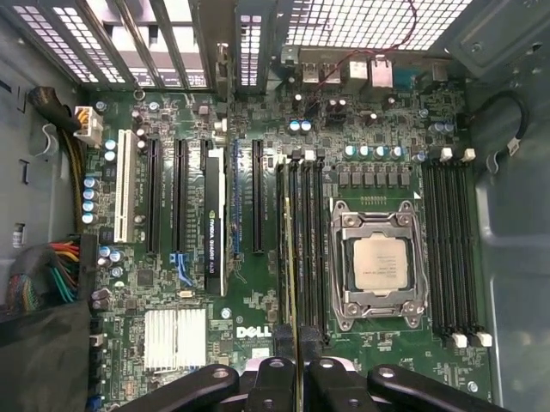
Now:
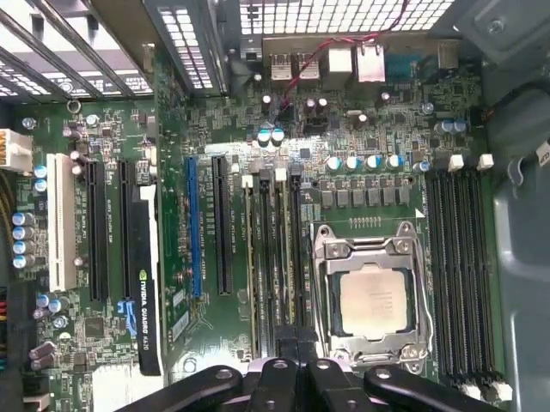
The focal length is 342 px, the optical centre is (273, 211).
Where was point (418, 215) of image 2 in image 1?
[415, 197]
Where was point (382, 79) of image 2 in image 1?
[391, 86]
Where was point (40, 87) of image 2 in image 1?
[119, 76]
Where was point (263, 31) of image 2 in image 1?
[301, 43]
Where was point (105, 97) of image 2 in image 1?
[165, 89]
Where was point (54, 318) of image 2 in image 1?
[111, 268]
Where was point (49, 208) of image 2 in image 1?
[118, 172]
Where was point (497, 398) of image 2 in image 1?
[479, 345]
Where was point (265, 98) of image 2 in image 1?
[297, 96]
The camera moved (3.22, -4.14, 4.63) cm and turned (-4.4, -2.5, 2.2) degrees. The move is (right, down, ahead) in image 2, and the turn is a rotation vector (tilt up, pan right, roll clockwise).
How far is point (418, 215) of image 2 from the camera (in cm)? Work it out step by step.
In image 1: (415, 197)
Lens distortion: small
Without the rotation = (415, 197) rotated by (4.4, 2.5, -2.2) degrees = (433, 164)
Disparity in y = 164 - 215 = -51 px
Pixels from centre = 164 - 211 = -47 px
Depth = (focal length * move down - pixels from centre * move ahead) / disparity = (342 * (-4.14) - (-47) * 4.63) / (-51) = (-1415.88 - (-217.61)) / (-51) = -1198.27 / (-51) = 23.5 cm
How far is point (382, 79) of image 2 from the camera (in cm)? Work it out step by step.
In image 1: (391, 86)
Lens distortion: small
Without the rotation = (391, 86) rotated by (4.4, 2.5, -2.2) degrees = (406, 48)
Disparity in y = 48 - 79 = -31 px
Pixels from centre = 48 - 211 = -163 px
Depth = (focal length * move down - pixels from centre * move ahead) / disparity = (342 * (-4.14) - (-163) * 4.63) / (-31) = (-1415.88 - (-754.69)) / (-31) = -661.19 / (-31) = 21.3 cm
